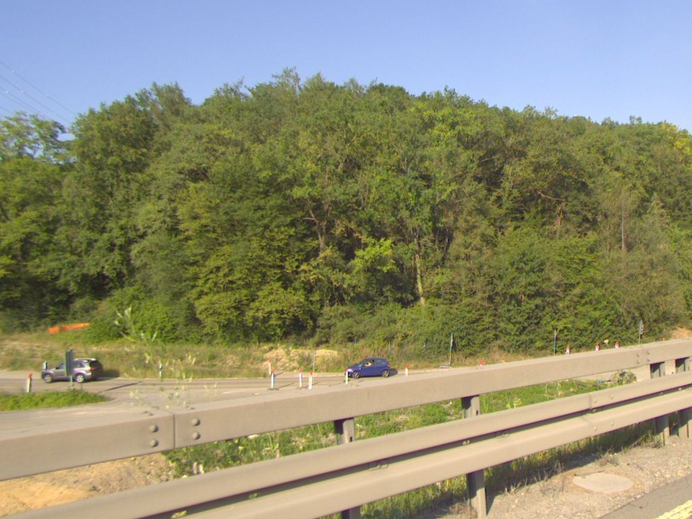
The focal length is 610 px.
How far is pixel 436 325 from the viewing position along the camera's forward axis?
5522cm

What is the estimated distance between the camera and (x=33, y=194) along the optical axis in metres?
70.4

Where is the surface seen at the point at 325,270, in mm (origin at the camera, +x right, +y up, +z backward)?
(-1700, -985, -55920)

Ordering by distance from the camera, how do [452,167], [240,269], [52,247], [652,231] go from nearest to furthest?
[240,269]
[452,167]
[652,231]
[52,247]

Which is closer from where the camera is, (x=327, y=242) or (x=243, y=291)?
(x=243, y=291)

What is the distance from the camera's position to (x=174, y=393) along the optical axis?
44.8 m

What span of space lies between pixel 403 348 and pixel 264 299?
517 inches

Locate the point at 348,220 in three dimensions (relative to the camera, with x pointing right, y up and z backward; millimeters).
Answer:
(357, 3531, -58458)

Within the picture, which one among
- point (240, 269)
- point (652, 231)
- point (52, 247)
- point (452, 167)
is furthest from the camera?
point (52, 247)

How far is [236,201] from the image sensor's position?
56.5 meters

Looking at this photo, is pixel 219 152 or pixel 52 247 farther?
pixel 52 247

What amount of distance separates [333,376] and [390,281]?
28293mm

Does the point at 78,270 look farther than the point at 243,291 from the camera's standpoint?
Yes

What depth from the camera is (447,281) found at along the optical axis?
5796 centimetres

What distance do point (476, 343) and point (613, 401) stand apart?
17212 millimetres

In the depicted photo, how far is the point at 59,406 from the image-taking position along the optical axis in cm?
4140

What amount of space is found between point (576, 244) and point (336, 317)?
24.8 metres

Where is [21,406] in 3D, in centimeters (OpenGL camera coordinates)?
(-2159, -954, -4368)

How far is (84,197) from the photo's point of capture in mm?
67037

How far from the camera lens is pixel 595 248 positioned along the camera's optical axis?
2391 inches

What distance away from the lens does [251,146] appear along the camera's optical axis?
6340cm

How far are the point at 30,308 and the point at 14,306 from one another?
5.34 feet

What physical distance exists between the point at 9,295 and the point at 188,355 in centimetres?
3273
